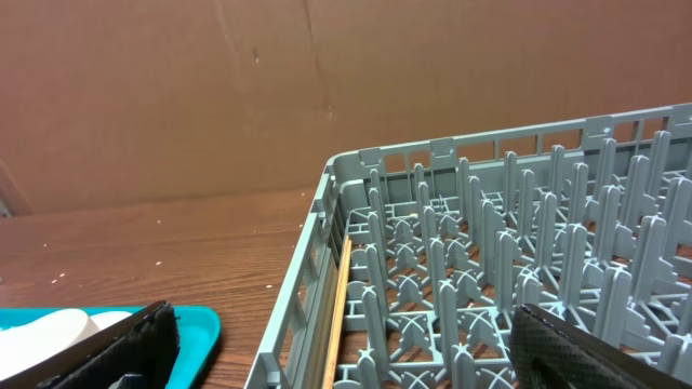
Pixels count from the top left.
1. Give the 3D distance separating the point at column 118, row 296 and the point at column 416, row 280. A rough figure will do.
Around 39 cm
2. For the log: distance between the point at column 469, row 367 and the point at column 17, row 246? A rough figure will do.
Around 87 cm
3. Please determine whether the point at column 469, row 367 is closer to the camera than the point at column 595, row 37. Write 1 for yes and 0 for no.
1
4. camera to the point at column 17, row 246 distance pls
A rough figure will do.
Around 70 cm
5. From where the camera is, is the point at column 118, row 296 the more distant one compared to the point at column 522, row 214? Write 1 for yes and 0 for no.
1
6. How far away from the viewer does the point at column 586, row 86 sit? A rough figure will do.
Around 52 cm
7. From this vantage point, how far off is the point at column 416, row 280? A rough figure will do.
Around 36 cm
